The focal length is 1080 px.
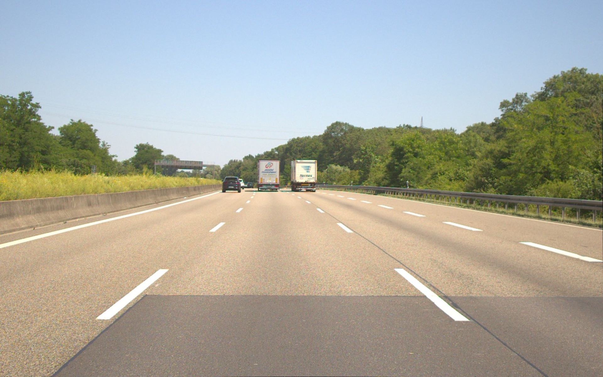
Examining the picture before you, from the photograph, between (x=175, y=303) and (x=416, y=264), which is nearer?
(x=175, y=303)

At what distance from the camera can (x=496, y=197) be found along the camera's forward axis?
175 feet

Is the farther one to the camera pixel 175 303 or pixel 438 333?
pixel 175 303

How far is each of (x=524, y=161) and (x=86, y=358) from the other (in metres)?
48.5

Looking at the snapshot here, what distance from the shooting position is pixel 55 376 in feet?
26.6

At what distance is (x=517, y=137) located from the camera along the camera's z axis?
56429 mm

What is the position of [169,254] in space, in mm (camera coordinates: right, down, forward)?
(-2475, 1313, 20492)

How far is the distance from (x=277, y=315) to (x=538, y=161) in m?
45.6

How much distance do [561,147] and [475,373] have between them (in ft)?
156

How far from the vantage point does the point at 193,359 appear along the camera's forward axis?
8.95m

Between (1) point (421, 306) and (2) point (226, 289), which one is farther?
(2) point (226, 289)

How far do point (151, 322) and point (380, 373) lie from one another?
138 inches

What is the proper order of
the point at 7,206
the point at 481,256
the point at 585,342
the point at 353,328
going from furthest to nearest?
the point at 7,206
the point at 481,256
the point at 353,328
the point at 585,342

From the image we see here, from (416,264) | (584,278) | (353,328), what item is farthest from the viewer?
(416,264)

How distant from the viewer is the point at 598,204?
118 ft

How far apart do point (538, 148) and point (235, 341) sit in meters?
46.8

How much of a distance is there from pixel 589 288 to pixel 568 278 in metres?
1.47

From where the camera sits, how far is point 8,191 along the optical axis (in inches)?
1141

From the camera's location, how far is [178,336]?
10.3 meters

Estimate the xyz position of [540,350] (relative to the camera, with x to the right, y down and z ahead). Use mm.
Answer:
(2133, 1455, 9509)

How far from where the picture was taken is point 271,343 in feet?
31.9

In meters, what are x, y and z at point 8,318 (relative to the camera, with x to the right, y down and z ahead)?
(-3.05, 1.39, 11.26)

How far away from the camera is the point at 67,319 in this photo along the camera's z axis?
11.2 metres
